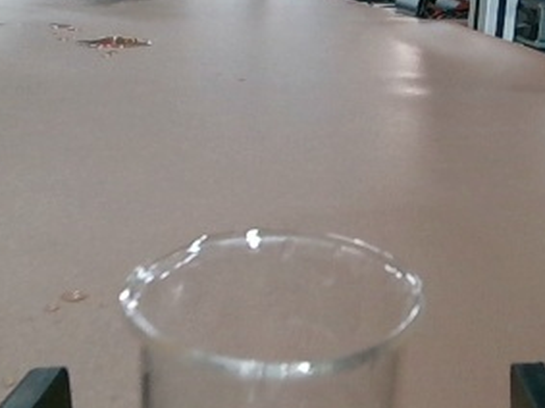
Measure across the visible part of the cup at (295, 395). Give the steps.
True span ≈ 6.9 cm
Endpoints: (139, 395), (399, 395)
Apparent span = 399 − 139 = 260 px
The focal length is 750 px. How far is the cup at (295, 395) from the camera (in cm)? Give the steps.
Depth = focal length × true span ÷ apparent span = 750 × 6.9 ÷ 260 = 19.9 cm
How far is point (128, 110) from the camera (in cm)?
47.9
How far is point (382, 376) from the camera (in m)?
0.208
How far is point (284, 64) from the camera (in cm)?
67.2
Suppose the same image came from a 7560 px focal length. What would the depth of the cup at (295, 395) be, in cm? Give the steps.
Depth = focal length × true span ÷ apparent span = 7560 × 6.9 ÷ 260 = 200.6 cm
